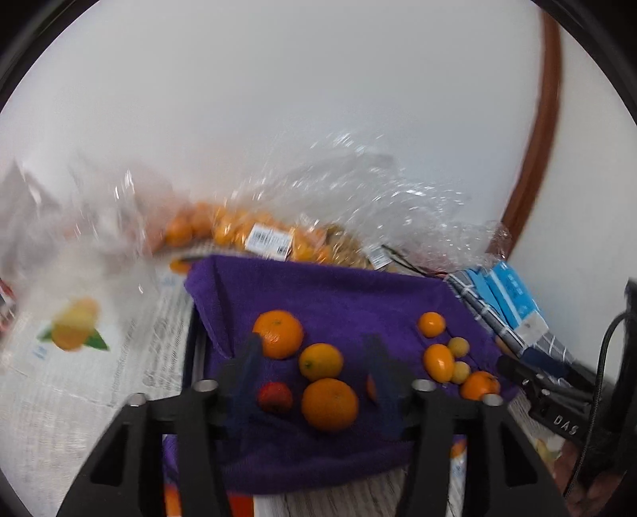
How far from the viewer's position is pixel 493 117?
1.188ft

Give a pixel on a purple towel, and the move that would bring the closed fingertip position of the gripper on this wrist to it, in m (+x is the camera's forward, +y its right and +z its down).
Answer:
(330,290), offset (0.155, 0.019, -0.018)

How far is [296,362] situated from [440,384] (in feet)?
0.496

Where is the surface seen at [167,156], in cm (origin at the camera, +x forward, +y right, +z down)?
(30.0, -22.9, -18.6)

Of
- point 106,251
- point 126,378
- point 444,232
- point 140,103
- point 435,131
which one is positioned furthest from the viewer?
point 444,232

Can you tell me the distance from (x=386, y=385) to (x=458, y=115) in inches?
21.06

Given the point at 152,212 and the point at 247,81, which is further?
the point at 247,81

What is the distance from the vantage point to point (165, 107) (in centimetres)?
25.2

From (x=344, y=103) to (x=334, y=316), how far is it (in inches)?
12.90

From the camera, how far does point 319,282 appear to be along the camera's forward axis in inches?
11.00

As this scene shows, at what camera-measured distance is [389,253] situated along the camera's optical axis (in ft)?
1.207

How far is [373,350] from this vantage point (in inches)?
3.98

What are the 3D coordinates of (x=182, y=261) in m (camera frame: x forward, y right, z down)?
(0.268, -0.161, -0.017)

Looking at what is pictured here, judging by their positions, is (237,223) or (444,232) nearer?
(237,223)

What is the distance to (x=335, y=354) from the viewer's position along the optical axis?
0.185 metres

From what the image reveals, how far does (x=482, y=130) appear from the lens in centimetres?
38.2

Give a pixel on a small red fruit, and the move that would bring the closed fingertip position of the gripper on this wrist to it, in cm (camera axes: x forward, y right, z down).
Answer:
[275,397], offset (2.2, -2.6, 4.9)

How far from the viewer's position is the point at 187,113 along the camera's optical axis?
0.271 m

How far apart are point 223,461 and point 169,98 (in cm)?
43.0
